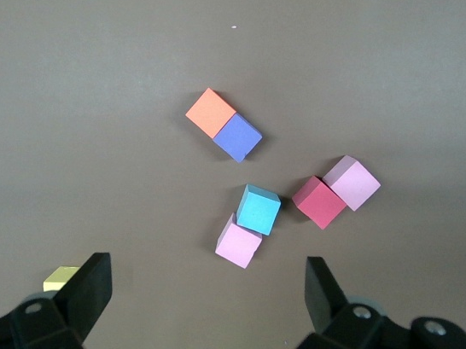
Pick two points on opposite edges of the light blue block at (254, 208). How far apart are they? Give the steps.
Actual span ≈ 6.4 cm
Edges: (240, 203), (275, 216)
Span in the image = √((275 - 240)² + (216 - 203)²) = 37 px
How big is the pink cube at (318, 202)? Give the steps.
Actual span ≈ 7.3 cm
Edges: (302, 187), (334, 217)
Span in the image = √((334 - 302)² + (217 - 187)²) = 44 px
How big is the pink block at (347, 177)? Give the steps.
Actual span ≈ 7.8 cm
Edges: (335, 165), (368, 198)
Span in the image = √((368 - 335)² + (198 - 165)²) = 47 px
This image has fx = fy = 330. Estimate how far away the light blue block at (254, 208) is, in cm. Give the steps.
Distance = focal length · actual span / span in the image = 330 · 6.4 / 37 = 57.1 cm
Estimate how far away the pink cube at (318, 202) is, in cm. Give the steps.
Distance = focal length · actual span / span in the image = 330 · 7.3 / 44 = 54.8 cm
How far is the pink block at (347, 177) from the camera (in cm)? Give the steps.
Distance = focal length · actual span / span in the image = 330 · 7.8 / 47 = 54.8 cm
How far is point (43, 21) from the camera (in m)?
0.588
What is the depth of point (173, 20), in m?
0.582
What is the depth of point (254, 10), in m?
0.577
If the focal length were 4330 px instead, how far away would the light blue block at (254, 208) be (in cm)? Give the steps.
Distance = focal length · actual span / span in the image = 4330 · 6.4 / 37 = 749.0 cm
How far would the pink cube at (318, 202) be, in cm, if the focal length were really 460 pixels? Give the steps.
Distance = focal length · actual span / span in the image = 460 · 7.3 / 44 = 76.3 cm
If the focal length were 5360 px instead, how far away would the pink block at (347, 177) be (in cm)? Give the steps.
Distance = focal length · actual span / span in the image = 5360 · 7.8 / 47 = 889.5 cm
